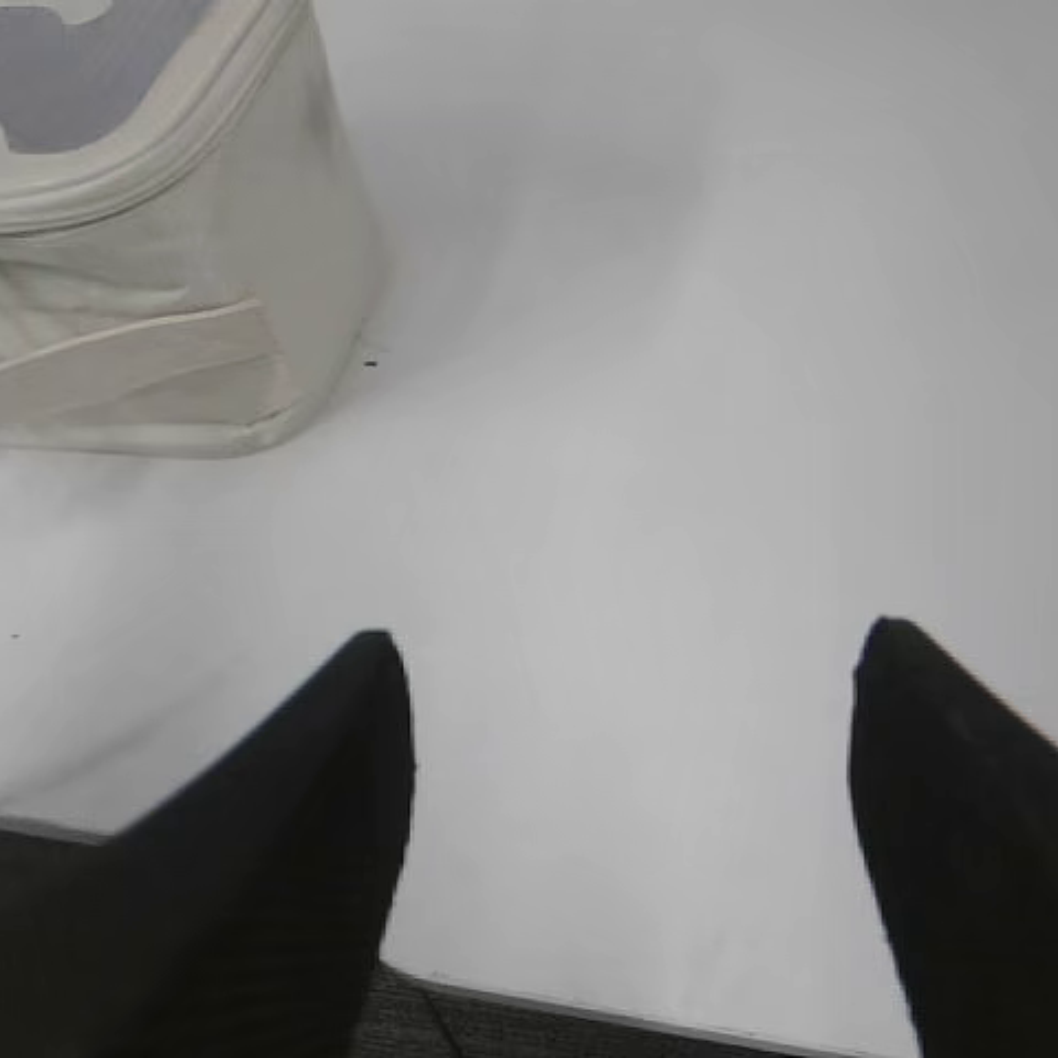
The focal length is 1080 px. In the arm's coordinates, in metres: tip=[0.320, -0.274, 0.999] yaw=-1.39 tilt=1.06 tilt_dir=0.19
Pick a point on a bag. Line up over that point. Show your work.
Bag: at (162, 258)
Where the gripper would land: (642, 1044)
Offset right in the picture ≈ -0.136 m
Offset up in the picture ≈ 0.194 m
Picture right, in the arm's axes = (cos(yaw), sin(yaw)) = (cos(-1.39), sin(-1.39)) = (0.180, -0.984)
Picture up, in the arm's axes = (-sin(yaw), cos(yaw)) = (0.984, 0.180)
Move = offset right · picture right + offset up · picture up = -0.136 · (0.180, -0.984) + 0.194 · (0.984, 0.180) = (0.166, 0.169) m
Goal = tip + move = (0.320, -0.274) + (0.166, 0.169) = (0.486, -0.105) m
Length of the move = √(0.166² + 0.169²) = 0.237 m
Lined up before the move (within 0.02 m)? 0.237 ≥ 0.02, so no
